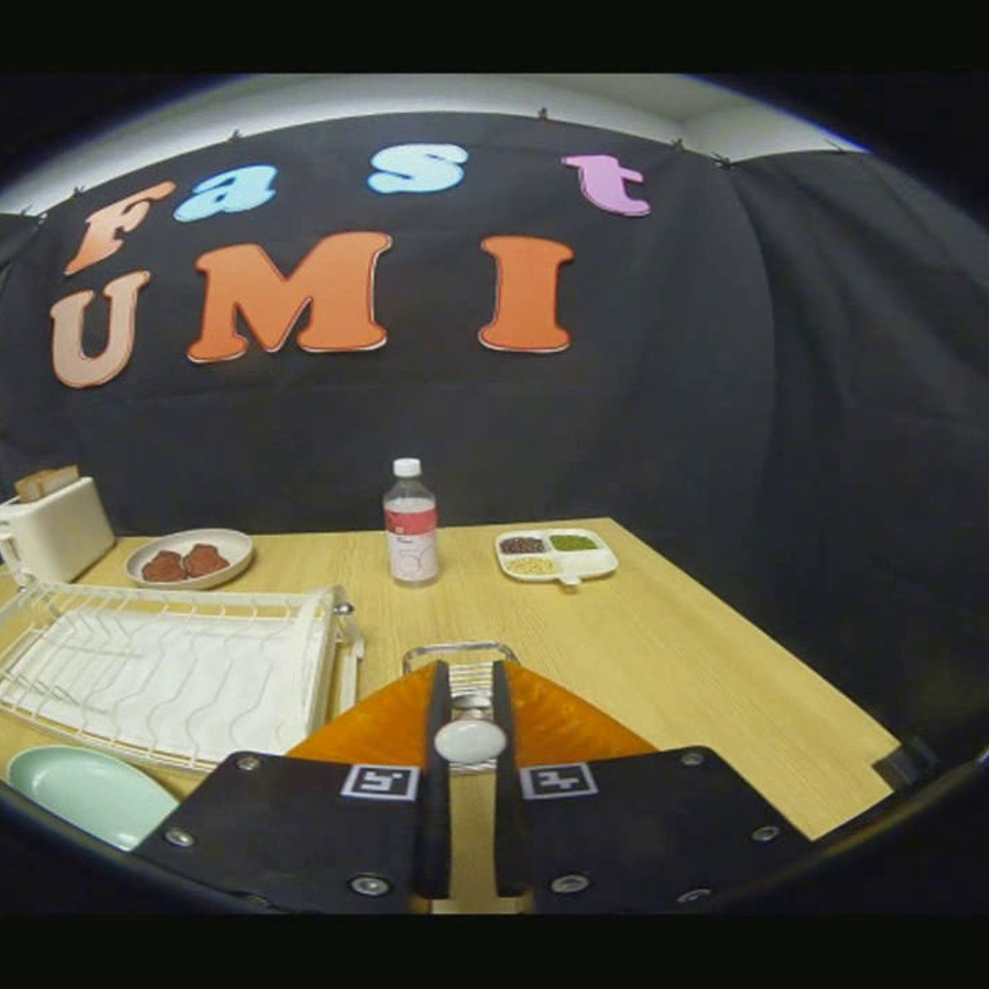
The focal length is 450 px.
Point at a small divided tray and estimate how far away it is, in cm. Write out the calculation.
Position in the image: (546, 554)
Opposite edges: (495, 553), (615, 558)
Span in pixels = sqrt((615 - 495)**2 + (558 - 553)**2) = 120 px
Real span ~ 17.0 cm
Depth = focal length * real span / span in pixels = 450 * 17.0 / 120 = 63.8 cm
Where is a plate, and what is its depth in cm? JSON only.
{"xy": [228, 540], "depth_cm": 65.2}
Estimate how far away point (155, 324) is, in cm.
62.6
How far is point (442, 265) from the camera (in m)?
0.649
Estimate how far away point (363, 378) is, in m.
0.699
